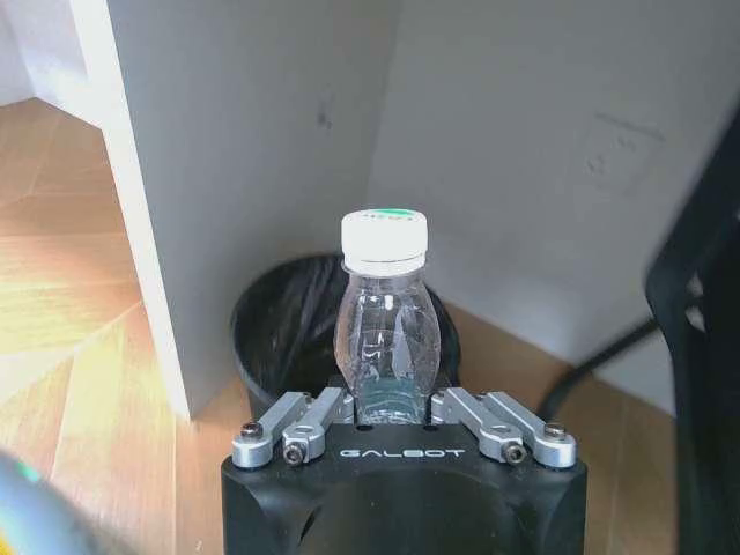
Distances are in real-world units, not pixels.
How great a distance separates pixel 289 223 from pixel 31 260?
56.6 cm

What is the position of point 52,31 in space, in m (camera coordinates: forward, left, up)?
(1.076, 0.748, 0.598)

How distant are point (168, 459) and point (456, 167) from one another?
2.062ft

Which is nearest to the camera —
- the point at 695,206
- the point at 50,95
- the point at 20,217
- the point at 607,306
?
the point at 695,206

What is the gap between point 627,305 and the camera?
2.422 ft

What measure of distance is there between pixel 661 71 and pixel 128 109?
1.933 feet

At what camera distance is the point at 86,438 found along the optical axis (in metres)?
0.632

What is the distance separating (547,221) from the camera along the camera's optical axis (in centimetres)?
72.8

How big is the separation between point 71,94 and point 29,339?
0.787m

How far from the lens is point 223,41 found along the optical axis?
1.320ft

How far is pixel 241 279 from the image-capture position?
614 mm

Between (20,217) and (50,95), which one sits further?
(50,95)

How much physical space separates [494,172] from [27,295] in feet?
2.755

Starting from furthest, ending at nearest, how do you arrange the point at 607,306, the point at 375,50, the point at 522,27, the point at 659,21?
the point at 607,306 → the point at 375,50 → the point at 522,27 → the point at 659,21

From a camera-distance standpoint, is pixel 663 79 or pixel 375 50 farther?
pixel 375 50

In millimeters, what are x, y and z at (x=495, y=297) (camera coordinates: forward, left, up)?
(872, -253, -33)

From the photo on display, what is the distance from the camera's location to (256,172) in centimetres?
53.5

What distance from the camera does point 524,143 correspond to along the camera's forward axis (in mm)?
678

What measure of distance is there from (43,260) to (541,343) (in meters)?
0.976

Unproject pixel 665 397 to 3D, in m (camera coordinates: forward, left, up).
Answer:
(0.811, -0.546, -0.211)

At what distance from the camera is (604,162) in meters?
0.633

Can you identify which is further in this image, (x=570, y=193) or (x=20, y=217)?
(x=20, y=217)

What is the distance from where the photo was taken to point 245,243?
23.10 inches
